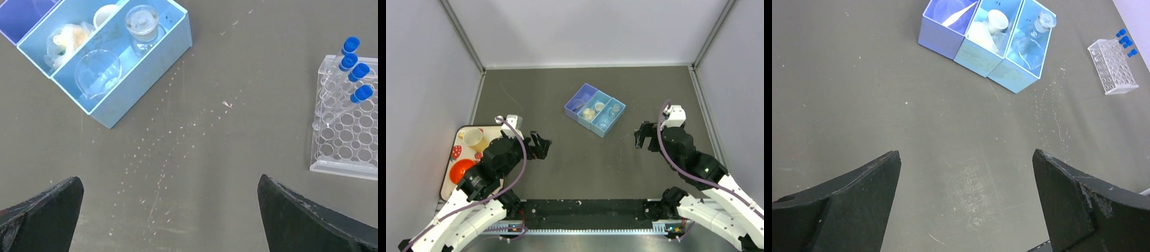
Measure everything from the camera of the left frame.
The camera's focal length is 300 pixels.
fingertip-to-pale yellowish packet @ (x=67, y=37) lateral offset: 146 mm to the left.
fingertip plane to the pale yellowish packet @ (x=67, y=37): 292 mm.
